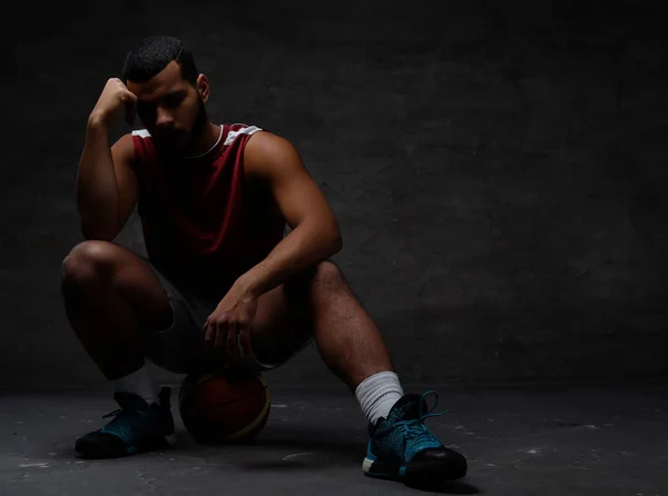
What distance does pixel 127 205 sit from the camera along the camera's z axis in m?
2.85

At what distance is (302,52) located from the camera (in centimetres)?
457

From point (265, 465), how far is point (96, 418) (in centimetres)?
112

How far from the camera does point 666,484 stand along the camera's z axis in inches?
98.3

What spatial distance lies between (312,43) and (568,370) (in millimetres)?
1737

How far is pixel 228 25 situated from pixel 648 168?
1.86 metres

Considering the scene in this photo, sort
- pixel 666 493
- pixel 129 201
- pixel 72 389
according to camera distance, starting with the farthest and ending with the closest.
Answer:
pixel 72 389 → pixel 129 201 → pixel 666 493

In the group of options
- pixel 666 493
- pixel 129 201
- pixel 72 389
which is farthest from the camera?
pixel 72 389

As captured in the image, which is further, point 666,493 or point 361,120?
point 361,120

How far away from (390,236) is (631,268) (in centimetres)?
104

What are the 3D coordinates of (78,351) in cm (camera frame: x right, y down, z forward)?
(-106, 43, 454)

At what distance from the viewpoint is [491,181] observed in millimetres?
4574

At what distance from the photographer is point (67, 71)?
14.9ft

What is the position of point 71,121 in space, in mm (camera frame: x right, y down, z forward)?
(-1080, -521, 4523)

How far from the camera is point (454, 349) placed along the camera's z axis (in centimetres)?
458

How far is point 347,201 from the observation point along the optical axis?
4555 mm

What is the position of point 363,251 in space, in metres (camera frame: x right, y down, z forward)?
(0.12, 0.02, 4.55)

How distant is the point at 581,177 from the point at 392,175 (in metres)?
0.80

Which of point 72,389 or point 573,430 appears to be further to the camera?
point 72,389

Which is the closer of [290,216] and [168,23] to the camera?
[290,216]

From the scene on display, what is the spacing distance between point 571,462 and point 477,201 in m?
1.95

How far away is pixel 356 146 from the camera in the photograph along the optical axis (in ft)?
15.0

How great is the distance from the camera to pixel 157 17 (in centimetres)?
453
